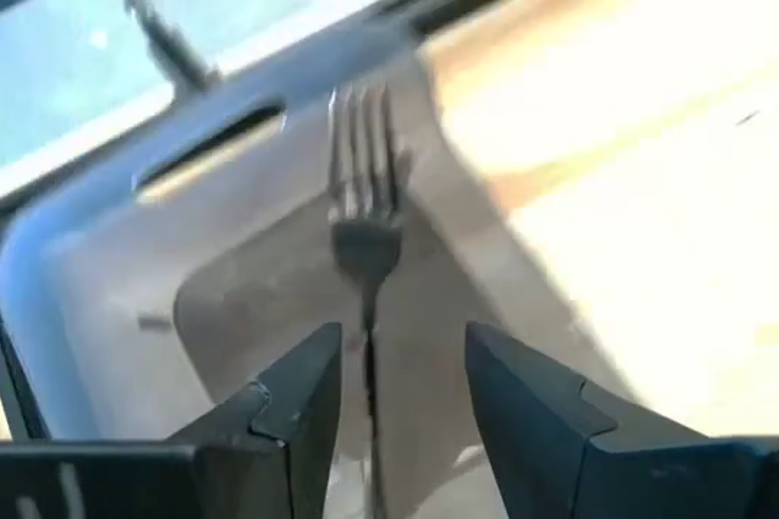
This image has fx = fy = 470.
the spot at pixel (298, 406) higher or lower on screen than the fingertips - lower
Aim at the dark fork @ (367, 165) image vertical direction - up
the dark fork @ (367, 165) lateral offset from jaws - left by 0.01 metres
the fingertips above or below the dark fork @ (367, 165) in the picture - below
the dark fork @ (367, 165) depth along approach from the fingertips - 0.12 metres
